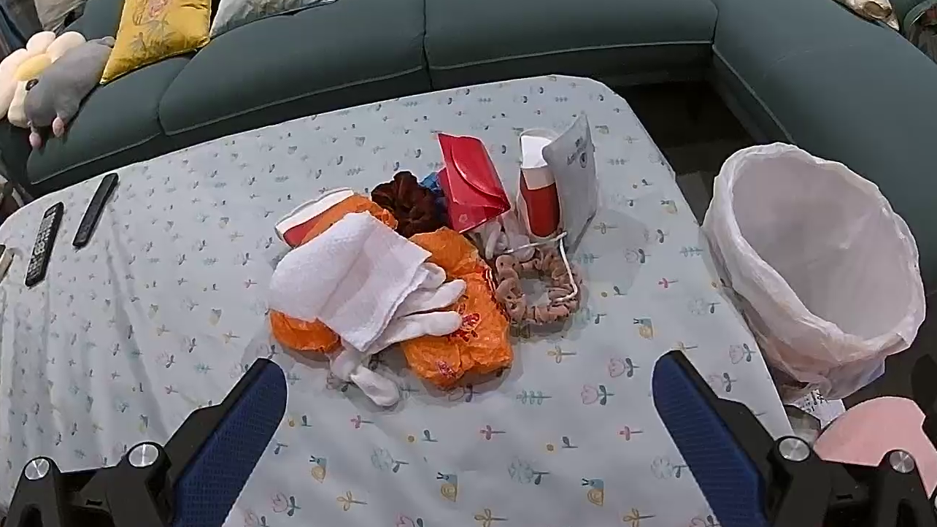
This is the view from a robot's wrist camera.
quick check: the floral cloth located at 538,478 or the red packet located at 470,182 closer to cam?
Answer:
That would be the floral cloth.
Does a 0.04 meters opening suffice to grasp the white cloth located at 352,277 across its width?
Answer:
no
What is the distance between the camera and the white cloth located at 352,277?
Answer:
Looks like 13.0 inches.
